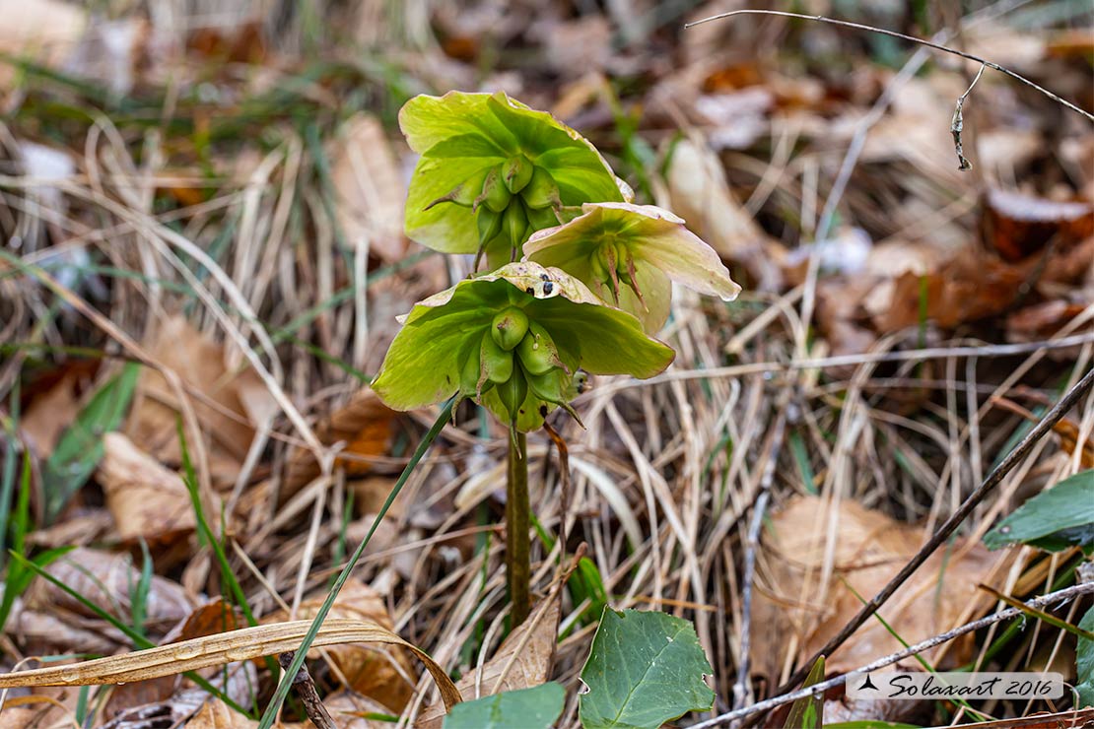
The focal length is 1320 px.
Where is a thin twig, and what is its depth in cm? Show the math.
Position in the image: (751, 557)
Opposite edges: (733, 707), (784, 401)
Apparent span = √((784 - 733)² + (707 - 401)²) = 310 px
Physical span ≈ 7.6 cm
Distance from the camera = focal length × physical span / apparent span = 1320 × 7.6 / 310 = 32.4 cm
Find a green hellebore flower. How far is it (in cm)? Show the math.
Position in the image: (499, 347)
Opposite edges: (385, 358), (667, 347)
Apparent span = √((667 - 385)² + (358 - 347)²) = 282 px
Physical span ≈ 5.3 cm
Distance from the camera = focal length × physical span / apparent span = 1320 × 5.3 / 282 = 24.8 cm
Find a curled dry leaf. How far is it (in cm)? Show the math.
Position in the image: (865, 575)
Opposite edges: (758, 586), (1003, 575)
Apparent span = √((1003 - 758)² + (586 - 575)²) = 245 px
Physical span ≈ 6.2 cm
Distance from the camera = focal length × physical span / apparent span = 1320 × 6.2 / 245 = 33.4 cm
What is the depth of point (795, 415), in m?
0.39
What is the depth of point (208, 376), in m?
0.43
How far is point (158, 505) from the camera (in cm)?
38.6
